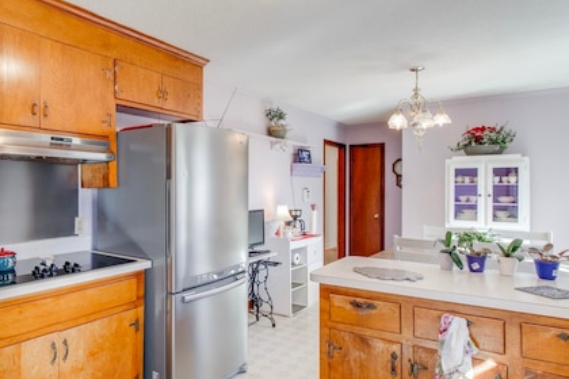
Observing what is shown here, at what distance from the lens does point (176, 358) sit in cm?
240

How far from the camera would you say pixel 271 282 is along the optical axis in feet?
14.7

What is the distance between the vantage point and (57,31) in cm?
217

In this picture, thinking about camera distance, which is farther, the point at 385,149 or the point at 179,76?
the point at 385,149

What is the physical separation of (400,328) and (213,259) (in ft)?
4.09

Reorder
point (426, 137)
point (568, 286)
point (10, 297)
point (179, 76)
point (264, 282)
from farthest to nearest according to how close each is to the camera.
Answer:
point (426, 137) → point (264, 282) → point (179, 76) → point (568, 286) → point (10, 297)

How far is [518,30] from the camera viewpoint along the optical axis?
3.04m

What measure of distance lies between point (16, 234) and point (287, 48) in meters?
2.34

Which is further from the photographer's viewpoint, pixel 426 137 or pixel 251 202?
pixel 426 137

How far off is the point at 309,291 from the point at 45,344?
3294mm

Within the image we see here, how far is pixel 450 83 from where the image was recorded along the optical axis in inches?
178

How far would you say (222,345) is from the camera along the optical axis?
2.76m

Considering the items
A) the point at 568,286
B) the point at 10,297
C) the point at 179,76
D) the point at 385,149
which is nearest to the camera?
the point at 10,297

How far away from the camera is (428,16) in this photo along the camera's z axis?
8.88 feet

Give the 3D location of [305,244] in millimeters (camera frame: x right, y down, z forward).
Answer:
(212, 629, 4622)

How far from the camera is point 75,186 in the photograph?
103 inches

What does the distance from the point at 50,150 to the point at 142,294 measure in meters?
1.06

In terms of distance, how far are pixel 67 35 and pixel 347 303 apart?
220 cm

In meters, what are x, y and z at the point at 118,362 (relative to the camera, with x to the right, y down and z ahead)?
(-0.99, 1.03, 2.25)

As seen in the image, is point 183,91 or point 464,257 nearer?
point 464,257

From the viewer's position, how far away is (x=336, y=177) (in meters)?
7.28

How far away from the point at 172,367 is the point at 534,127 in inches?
190

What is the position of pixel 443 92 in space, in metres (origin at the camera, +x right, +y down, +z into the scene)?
(1.80, -1.12, 4.99)
